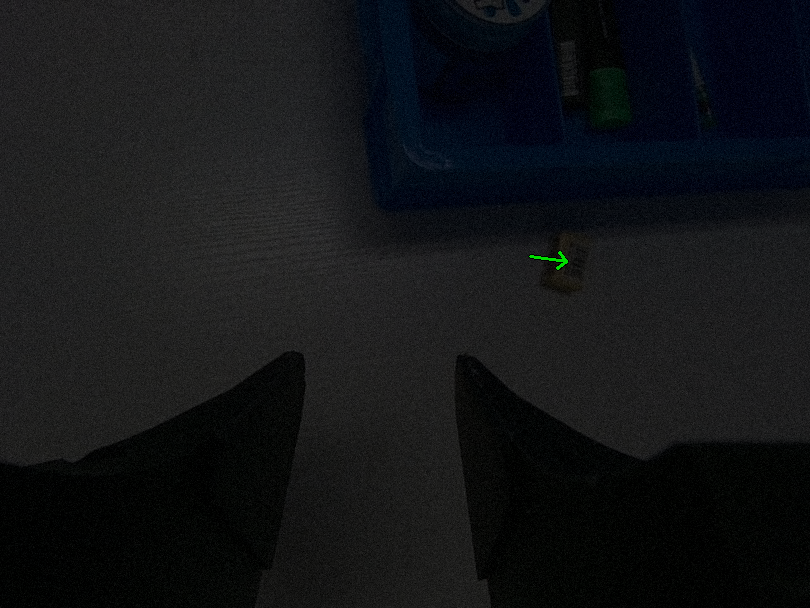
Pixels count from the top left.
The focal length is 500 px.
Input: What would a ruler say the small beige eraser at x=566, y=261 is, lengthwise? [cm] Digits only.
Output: 3.5
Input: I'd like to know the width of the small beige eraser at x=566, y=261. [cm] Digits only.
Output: 2.4
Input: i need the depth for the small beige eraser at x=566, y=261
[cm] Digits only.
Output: 29.5
